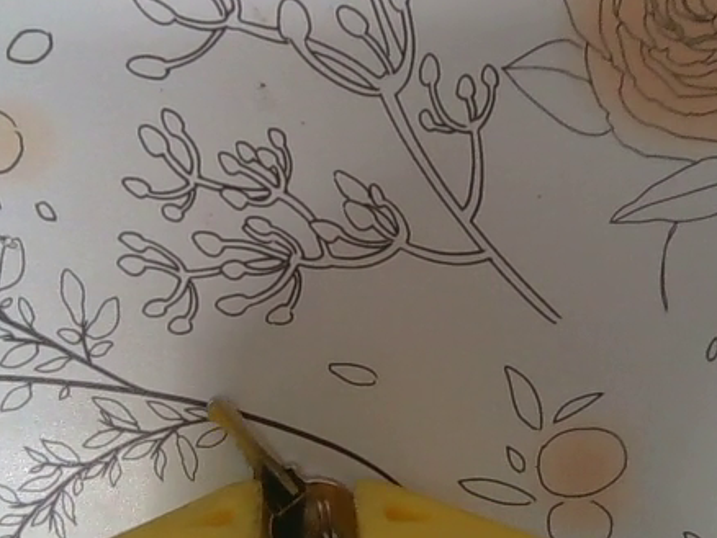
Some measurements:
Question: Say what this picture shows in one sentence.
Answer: A gripper with yellow fingers has a brass-colored, rod-like object between them, over a pale surface printed with flowers, leaves and branches.

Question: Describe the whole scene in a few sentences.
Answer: A pale surface with line drawings of branches, leaves and buds fills the view, with a peach-colored flower at the upper right. At the bottom, two yellow gripper fingers sit on either side of a shiny, brownish-gold object with a thin rod pointing up and to the left.

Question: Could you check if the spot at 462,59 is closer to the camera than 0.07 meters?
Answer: No

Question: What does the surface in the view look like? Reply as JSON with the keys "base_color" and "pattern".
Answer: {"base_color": "whitish grey", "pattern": "dark outlined plants with some peach coloring"}

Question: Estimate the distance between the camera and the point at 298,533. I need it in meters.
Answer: Approx. 0.093 meters

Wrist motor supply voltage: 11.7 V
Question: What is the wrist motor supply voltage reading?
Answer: It reads 11.7 V.

